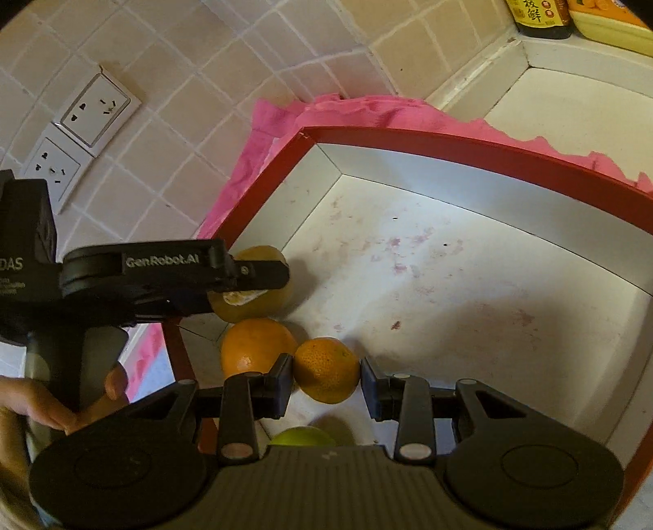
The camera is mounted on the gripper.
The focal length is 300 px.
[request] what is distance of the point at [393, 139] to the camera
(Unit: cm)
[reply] 17.9 cm
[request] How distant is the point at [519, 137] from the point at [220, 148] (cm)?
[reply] 34.5 cm
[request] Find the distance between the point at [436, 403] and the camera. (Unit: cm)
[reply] 8.5 cm
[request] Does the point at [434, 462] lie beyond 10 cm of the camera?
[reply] no
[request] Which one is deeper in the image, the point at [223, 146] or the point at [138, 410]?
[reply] the point at [223, 146]
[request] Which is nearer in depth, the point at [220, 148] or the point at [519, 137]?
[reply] the point at [519, 137]
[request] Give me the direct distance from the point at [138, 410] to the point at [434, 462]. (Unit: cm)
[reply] 7.6 cm
